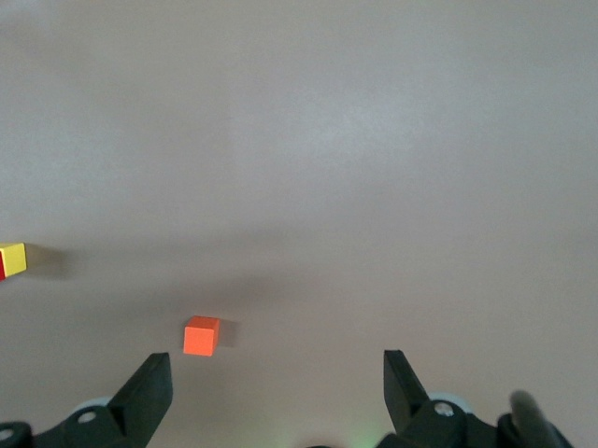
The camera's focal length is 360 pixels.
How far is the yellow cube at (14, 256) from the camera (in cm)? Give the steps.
Actual size ≈ 5.6 cm
Edge pixels: (14, 243), (14, 275)
Apparent size = 275 - 243 = 32 px
Depth = focal length * actual size / apparent size = 360 * 5.6 / 32 = 63.0 cm
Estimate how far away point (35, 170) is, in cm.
62.2
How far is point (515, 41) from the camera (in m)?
0.597
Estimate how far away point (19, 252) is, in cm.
63.0
